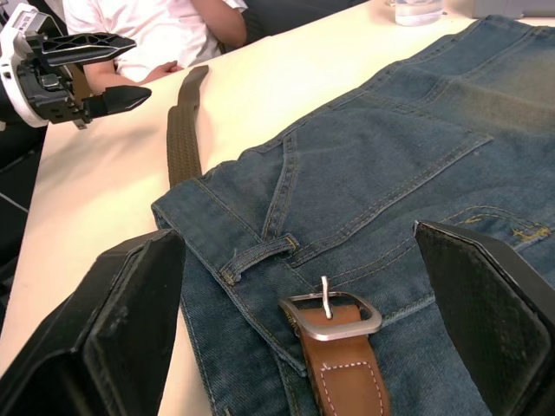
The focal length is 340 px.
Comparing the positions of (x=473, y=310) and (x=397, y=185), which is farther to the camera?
(x=397, y=185)

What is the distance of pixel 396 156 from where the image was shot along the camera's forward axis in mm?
278

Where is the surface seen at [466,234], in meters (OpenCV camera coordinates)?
(0.046, 0.008, 0.080)

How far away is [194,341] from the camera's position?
189 millimetres

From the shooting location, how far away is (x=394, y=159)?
0.908 ft

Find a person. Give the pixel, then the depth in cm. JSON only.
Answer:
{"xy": [166, 26], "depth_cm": 85.1}

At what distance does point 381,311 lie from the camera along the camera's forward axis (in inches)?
6.90

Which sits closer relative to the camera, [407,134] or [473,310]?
[473,310]

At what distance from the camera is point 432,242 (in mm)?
92

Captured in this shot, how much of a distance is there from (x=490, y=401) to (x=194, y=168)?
11.16 inches

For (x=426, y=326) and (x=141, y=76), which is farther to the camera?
(x=141, y=76)

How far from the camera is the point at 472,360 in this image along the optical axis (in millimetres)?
74

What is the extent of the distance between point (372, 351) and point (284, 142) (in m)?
0.209

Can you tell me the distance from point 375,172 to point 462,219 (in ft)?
0.254

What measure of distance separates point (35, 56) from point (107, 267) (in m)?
0.311

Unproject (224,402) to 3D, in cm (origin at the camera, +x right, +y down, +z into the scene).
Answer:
(-2.5, 9.7, 16.1)

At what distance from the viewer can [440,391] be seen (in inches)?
5.70

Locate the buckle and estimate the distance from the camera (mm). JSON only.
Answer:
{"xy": [329, 316], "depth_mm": 165}

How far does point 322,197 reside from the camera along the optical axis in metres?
0.262
